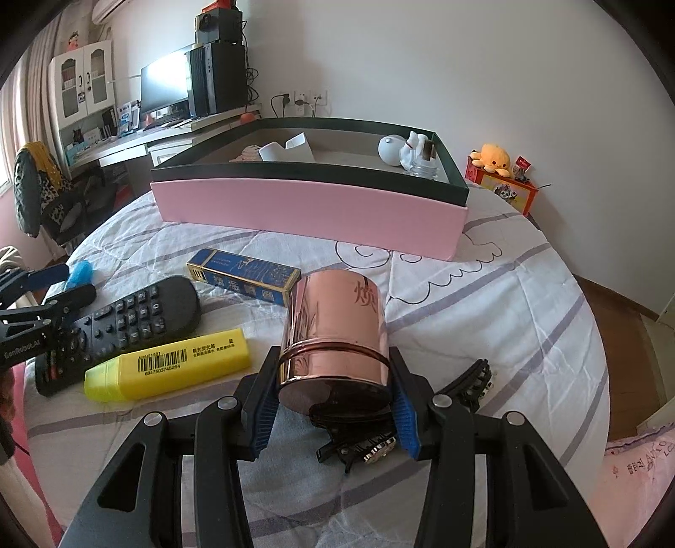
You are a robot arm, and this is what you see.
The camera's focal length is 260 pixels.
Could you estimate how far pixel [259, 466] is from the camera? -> 3.4 inches.
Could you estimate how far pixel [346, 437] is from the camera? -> 3.6 inches.
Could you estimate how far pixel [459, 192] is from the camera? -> 5.8 inches.
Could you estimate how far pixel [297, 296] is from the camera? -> 4.3 inches.
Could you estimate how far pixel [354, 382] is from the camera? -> 3.2 inches.
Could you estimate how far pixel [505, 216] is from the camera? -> 9.5 inches.
